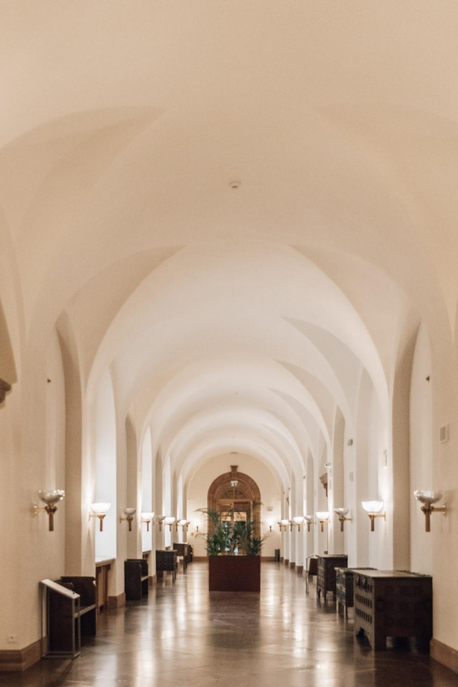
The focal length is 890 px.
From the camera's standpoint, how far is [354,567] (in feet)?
45.6

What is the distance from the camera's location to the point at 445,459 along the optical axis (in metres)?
9.09

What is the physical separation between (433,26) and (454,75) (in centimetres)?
48

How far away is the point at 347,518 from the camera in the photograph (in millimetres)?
15790

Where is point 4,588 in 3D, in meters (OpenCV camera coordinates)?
(-2.13, 2.32, 8.36)

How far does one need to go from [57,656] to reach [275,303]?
21.7 ft

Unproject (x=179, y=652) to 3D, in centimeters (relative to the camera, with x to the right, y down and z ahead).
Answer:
(-54, 336, 953)

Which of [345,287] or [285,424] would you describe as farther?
[285,424]

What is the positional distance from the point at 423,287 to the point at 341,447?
868 cm

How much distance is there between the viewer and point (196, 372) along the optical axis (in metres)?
19.9

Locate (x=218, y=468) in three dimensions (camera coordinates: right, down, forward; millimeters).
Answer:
(-471, 5579, 39558)

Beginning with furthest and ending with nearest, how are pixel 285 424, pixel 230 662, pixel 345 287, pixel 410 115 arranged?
1. pixel 285 424
2. pixel 345 287
3. pixel 230 662
4. pixel 410 115

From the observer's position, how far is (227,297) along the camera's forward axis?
13.9m

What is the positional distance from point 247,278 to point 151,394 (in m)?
6.49

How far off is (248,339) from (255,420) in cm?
1279

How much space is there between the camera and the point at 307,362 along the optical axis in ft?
55.6

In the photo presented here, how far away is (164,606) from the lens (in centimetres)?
1548

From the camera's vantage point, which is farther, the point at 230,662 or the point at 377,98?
the point at 230,662

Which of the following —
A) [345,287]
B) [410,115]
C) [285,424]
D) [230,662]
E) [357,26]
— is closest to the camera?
[357,26]

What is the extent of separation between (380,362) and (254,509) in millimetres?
27709

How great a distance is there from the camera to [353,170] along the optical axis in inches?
322

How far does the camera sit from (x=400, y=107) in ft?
22.9

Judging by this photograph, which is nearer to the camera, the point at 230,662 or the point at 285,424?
the point at 230,662
